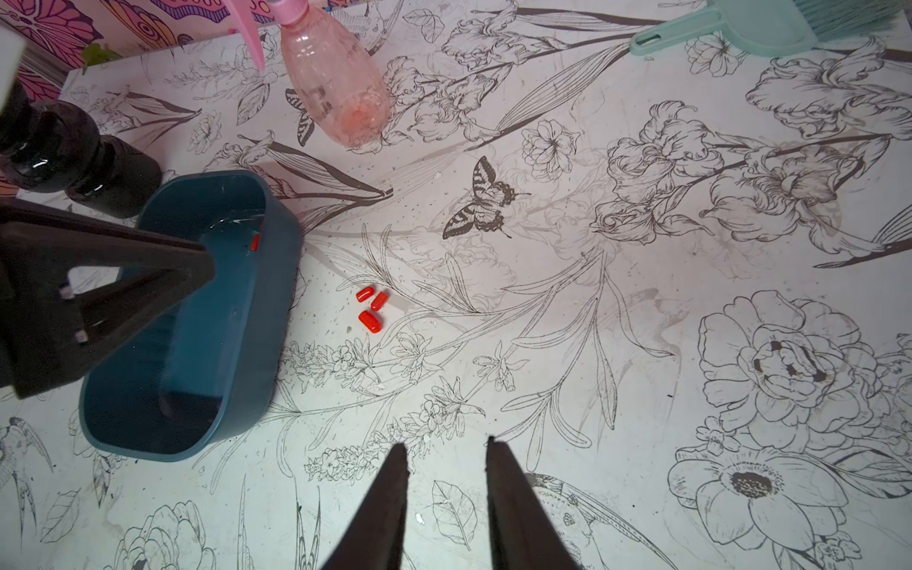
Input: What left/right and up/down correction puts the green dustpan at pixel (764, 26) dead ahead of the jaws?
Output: Right: 28.5 cm, up: 14.9 cm.
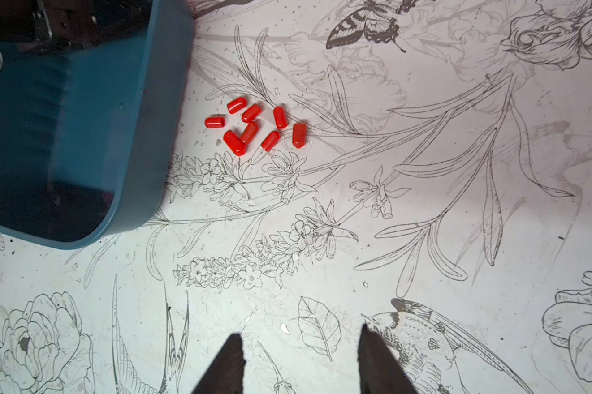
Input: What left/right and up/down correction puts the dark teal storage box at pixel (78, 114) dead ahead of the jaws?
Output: Left: 24.1 cm, up: 0.1 cm.
